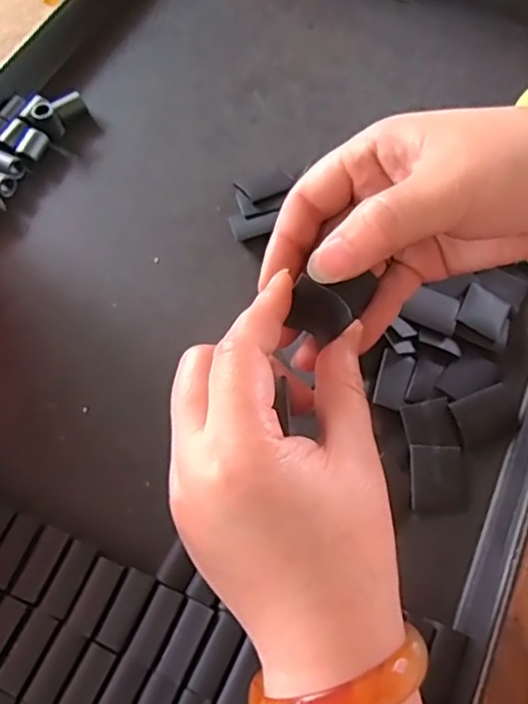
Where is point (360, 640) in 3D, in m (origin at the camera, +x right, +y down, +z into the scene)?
(0.030, 0.088, 0.186)

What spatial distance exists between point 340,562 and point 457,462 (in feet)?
0.46

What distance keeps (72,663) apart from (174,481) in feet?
0.40

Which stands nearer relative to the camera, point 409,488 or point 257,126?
point 409,488

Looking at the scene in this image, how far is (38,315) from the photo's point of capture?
35.4 centimetres

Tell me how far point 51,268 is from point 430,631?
11.08 inches

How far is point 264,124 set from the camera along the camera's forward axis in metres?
0.40

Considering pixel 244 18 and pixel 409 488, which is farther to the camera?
pixel 244 18

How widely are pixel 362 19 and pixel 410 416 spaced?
1.007 ft

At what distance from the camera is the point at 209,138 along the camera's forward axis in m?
0.40

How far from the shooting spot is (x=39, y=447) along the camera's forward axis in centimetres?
31.5

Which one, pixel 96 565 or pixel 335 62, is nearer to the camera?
pixel 96 565

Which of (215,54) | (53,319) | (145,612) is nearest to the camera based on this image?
(145,612)

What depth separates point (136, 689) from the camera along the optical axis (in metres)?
0.26

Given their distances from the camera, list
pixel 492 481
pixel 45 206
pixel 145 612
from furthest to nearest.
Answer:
pixel 45 206 → pixel 492 481 → pixel 145 612

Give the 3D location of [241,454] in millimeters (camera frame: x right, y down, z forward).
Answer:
(-6, 31, 185)

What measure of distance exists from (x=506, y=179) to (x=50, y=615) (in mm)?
258

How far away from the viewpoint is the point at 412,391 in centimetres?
31.4

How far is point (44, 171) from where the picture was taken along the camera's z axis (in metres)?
0.40

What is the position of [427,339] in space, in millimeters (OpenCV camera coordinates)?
(89, -7, 319)

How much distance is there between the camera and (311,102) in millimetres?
408

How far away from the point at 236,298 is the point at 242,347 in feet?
0.50

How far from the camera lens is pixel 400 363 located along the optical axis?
31.9 centimetres
